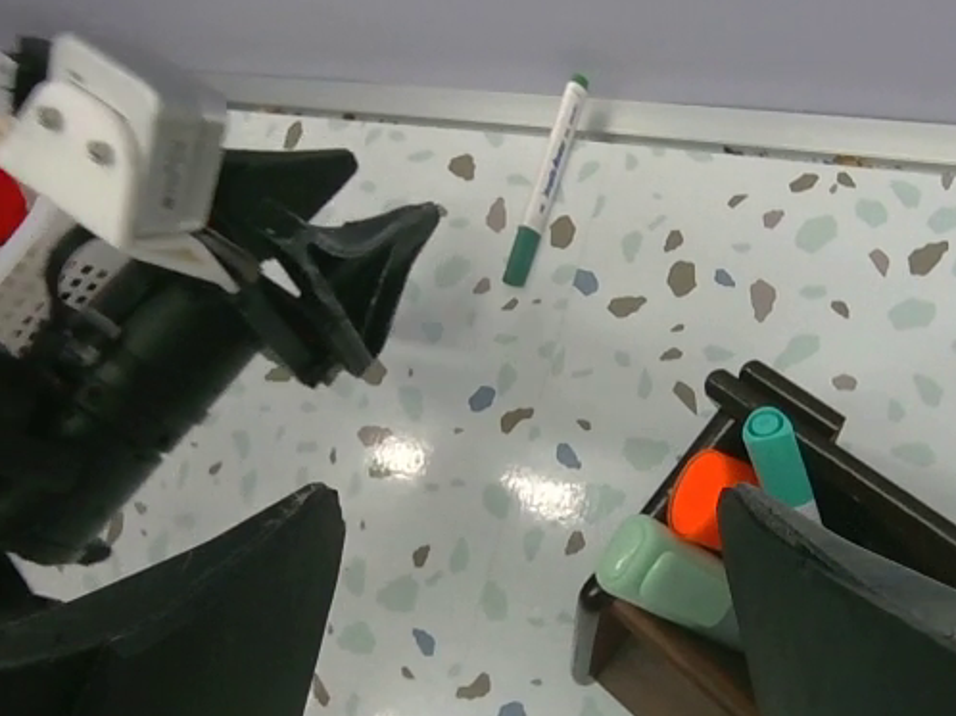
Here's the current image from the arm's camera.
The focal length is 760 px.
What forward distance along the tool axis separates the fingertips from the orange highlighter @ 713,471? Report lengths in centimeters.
roughly 4 centimeters
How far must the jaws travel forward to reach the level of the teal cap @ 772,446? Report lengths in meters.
roughly 0.03 meters
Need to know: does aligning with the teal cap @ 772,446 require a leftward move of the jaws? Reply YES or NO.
NO
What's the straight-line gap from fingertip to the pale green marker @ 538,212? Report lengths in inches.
roughly 11 inches
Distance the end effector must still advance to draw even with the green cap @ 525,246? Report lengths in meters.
roughly 0.24 meters
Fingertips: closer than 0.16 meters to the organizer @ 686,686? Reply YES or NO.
YES
